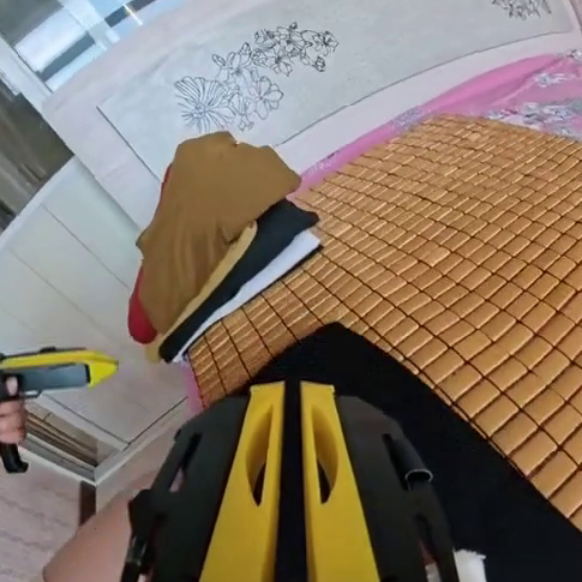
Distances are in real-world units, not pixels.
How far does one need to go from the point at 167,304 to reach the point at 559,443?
55.3 centimetres

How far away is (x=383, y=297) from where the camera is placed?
0.451m

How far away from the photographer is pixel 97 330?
3.565ft

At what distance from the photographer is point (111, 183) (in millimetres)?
800

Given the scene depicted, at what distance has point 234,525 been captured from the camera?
5.9 cm

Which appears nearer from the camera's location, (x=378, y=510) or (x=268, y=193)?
(x=378, y=510)

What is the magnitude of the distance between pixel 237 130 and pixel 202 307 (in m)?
0.516

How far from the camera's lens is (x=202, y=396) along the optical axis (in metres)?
0.493

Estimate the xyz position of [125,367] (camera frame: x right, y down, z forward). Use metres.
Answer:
(-0.644, 0.269, 1.191)

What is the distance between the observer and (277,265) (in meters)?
0.590

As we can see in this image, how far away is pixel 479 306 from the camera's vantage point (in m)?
0.367

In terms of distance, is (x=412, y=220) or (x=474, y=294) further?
(x=412, y=220)

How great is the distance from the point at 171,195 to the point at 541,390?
585 mm

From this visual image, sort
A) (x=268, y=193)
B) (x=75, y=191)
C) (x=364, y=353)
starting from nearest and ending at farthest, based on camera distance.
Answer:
1. (x=364, y=353)
2. (x=268, y=193)
3. (x=75, y=191)

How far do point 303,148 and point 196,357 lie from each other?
2.051 ft

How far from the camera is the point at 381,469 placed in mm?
74

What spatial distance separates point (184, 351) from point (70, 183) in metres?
0.689

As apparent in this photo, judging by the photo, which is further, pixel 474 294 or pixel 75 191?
pixel 75 191

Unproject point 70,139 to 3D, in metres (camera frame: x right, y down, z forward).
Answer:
(-0.543, -0.419, 0.733)

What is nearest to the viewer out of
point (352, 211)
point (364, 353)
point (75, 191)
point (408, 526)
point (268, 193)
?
point (408, 526)

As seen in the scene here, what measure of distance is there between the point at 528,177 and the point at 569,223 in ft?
0.527

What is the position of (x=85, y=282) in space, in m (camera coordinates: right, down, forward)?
(-0.672, -0.061, 1.011)

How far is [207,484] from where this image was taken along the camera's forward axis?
0.226ft
